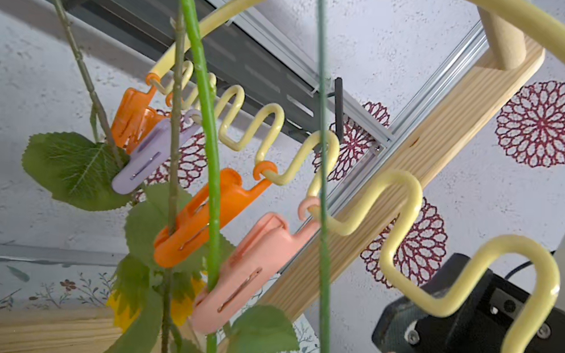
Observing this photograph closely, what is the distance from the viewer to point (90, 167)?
0.274 metres

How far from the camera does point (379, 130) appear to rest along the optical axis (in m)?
0.800

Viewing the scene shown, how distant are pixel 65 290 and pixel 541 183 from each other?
0.797 m

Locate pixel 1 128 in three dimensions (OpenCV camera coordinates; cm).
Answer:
(-31.1, -4.9, 47.8)

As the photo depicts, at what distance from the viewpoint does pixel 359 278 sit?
886 millimetres

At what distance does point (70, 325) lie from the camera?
45.8 cm

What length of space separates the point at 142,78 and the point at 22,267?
27.2 centimetres

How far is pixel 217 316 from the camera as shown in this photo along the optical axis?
0.557 ft

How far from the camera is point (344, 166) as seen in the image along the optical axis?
0.872 meters

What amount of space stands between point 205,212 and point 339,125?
0.441m

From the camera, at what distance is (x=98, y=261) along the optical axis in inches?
25.11

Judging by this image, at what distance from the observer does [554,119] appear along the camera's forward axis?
67.8 centimetres

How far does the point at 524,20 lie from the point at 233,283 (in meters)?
0.144

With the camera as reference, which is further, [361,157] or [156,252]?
[361,157]

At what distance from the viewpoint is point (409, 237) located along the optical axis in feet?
2.669

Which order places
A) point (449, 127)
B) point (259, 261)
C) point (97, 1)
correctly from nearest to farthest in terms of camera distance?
point (259, 261) < point (97, 1) < point (449, 127)

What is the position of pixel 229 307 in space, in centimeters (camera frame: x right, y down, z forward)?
(-2.2, 5.4, 16.9)

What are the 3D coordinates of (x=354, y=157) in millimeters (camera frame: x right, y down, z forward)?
(166, -41, 863)

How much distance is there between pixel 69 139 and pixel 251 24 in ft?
0.965

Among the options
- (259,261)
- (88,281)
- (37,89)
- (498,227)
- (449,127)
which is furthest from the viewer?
(498,227)

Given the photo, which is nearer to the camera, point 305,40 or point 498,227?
point 305,40

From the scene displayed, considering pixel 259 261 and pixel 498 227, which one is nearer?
pixel 259 261

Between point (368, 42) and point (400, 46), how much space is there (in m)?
0.084
